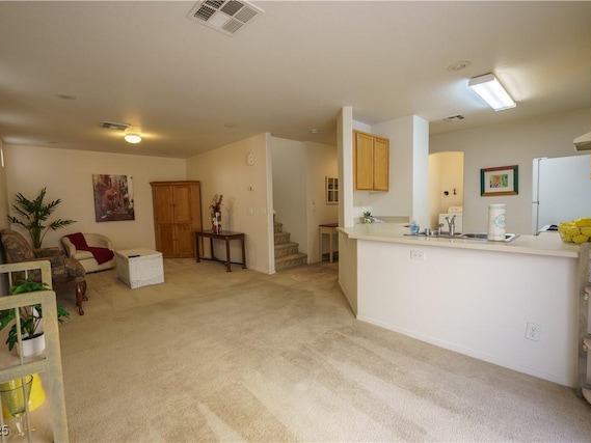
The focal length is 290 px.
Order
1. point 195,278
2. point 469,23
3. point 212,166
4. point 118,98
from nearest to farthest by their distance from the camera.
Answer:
point 469,23 < point 118,98 < point 195,278 < point 212,166

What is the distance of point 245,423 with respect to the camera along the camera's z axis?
166 centimetres

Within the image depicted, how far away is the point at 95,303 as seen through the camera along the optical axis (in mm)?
3684

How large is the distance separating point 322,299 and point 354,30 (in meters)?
2.92

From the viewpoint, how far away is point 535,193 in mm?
4438

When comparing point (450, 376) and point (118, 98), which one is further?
point (118, 98)

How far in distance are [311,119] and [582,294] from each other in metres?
3.38

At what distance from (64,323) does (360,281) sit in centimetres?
328

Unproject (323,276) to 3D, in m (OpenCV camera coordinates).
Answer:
(0.46, 0.93, 4.91)

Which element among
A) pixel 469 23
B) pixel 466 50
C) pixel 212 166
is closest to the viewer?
pixel 469 23

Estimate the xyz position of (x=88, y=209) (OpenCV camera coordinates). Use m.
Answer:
(-4.42, -0.27, 5.96)

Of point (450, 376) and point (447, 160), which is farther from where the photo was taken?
point (447, 160)

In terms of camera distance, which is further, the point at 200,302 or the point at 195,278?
the point at 195,278

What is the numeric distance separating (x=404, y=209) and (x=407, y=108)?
140 cm

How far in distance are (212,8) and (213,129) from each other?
2919 mm

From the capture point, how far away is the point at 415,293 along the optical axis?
8.86ft

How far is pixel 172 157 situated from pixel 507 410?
24.2ft

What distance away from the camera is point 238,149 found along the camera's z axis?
5593 mm

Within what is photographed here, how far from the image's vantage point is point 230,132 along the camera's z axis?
188 inches

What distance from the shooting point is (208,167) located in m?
6.51

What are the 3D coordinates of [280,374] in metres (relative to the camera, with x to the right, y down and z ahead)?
(-0.11, 1.14, 2.15)

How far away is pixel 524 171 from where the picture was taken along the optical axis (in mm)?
4576

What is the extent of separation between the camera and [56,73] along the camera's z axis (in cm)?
240
